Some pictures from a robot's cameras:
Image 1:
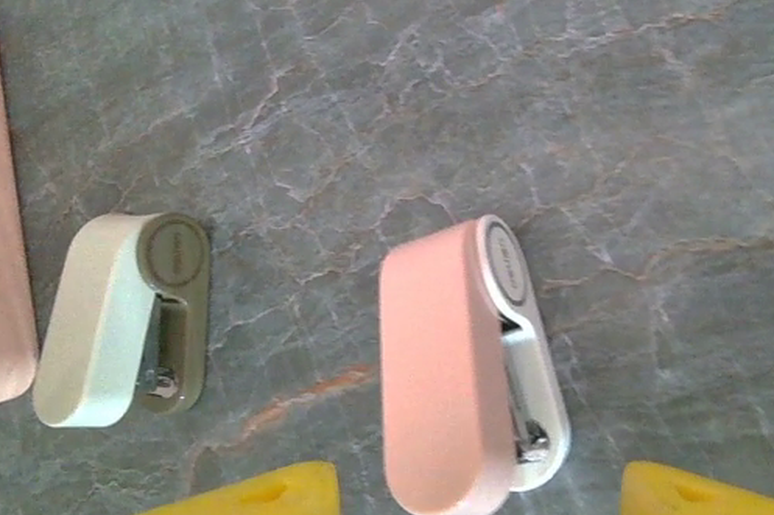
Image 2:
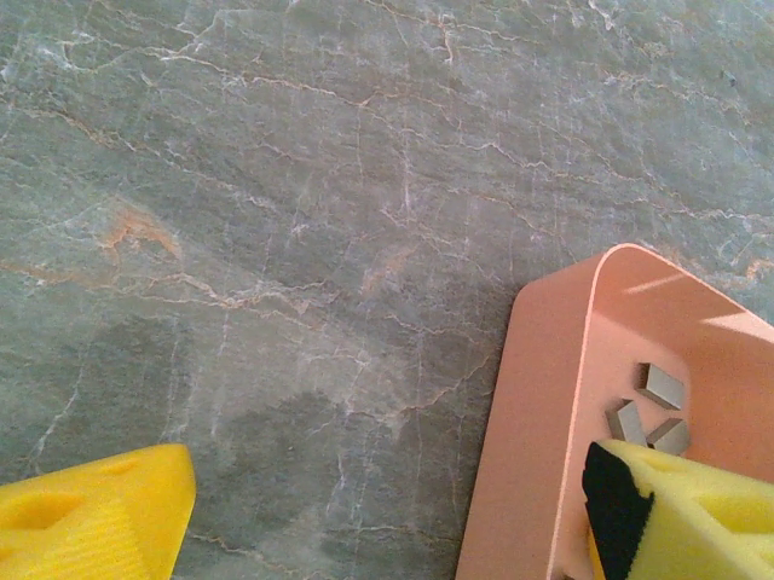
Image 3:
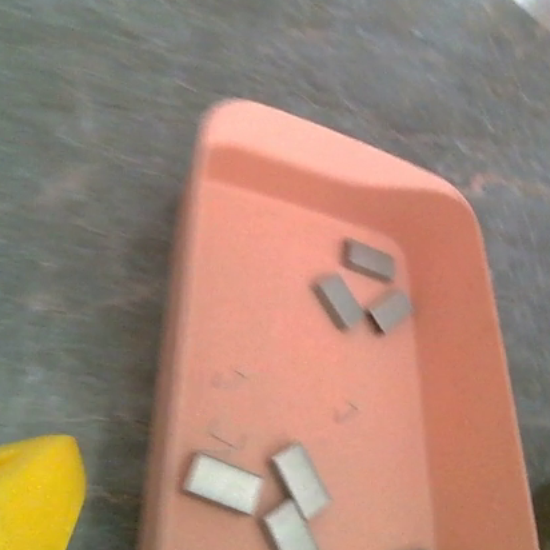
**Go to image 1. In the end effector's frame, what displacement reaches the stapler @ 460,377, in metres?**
0.004 left, then 0.001 up, then 0.028 forward

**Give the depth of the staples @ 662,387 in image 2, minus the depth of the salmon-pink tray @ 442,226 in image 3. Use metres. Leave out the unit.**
-0.036

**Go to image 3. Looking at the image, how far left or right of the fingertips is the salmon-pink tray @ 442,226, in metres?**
0.050 right

